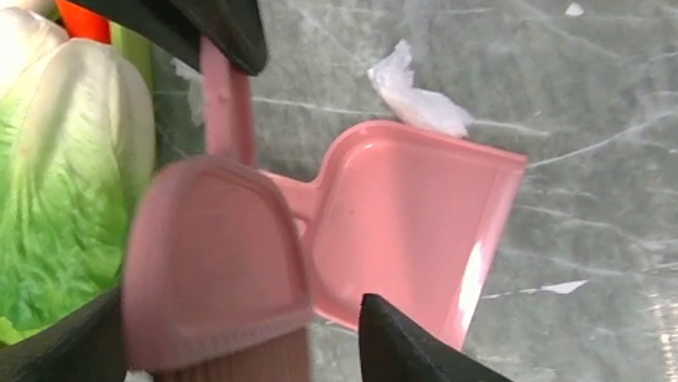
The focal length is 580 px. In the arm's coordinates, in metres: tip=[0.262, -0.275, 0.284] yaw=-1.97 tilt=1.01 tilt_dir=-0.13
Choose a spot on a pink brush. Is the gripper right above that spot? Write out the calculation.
Pink brush: at (217, 289)
Where the gripper would land: (416, 292)
Gap right in the image ≈ -0.006 m
Gap up in the image ≈ 0.004 m
Image right, in the arm's axes = (cos(yaw), sin(yaw)) = (cos(-1.97), sin(-1.97)) = (-0.389, -0.921)
Image up, in the arm's axes = (-sin(yaw), cos(yaw)) = (0.921, -0.389)
Move = gap right × image right + gap up × image up = -0.006 × (-0.389, -0.921) + 0.004 × (0.921, -0.389) = (0.006, 0.004) m
Goal = tip + move = (0.262, -0.275) + (0.006, 0.004) = (0.268, -0.271) m
Length of the move = √(0.006² + 0.004²) = 0.007 m
Lined up (within 0.02 m)? 0.007 < 0.02, so yes
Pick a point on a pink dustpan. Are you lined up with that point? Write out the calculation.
Pink dustpan: at (404, 211)
Where the gripper would land: (416, 292)
Gap right in the image ≈ -0.007 m
Gap up in the image ≈ 0.056 m
Image right, in the arm's axes = (cos(yaw), sin(yaw)) = (cos(-1.97), sin(-1.97)) = (-0.389, -0.921)
Image up, in the arm's axes = (-sin(yaw), cos(yaw)) = (0.921, -0.389)
Move = gap right × image right + gap up × image up = -0.007 × (-0.389, -0.921) + 0.056 × (0.921, -0.389) = (0.054, -0.015) m
Goal = tip + move = (0.262, -0.275) + (0.054, -0.015) = (0.316, -0.290) m
Length of the move = √(0.054² + (-0.015)²) = 0.056 m
Lined up (within 0.02 m)? 0.056 ≥ 0.02, so no
